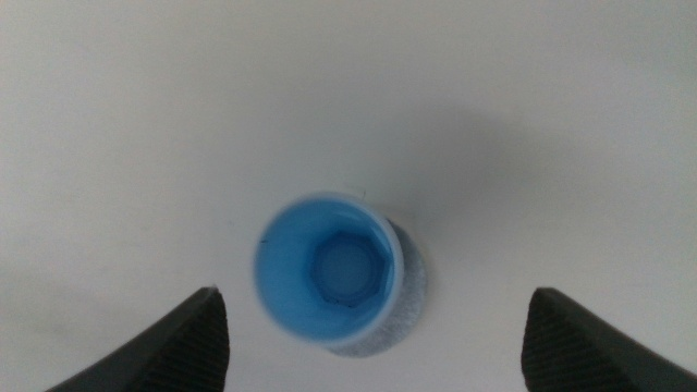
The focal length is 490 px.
Straight-line range from the fingertips to the cup at (330, 267): 18 cm.
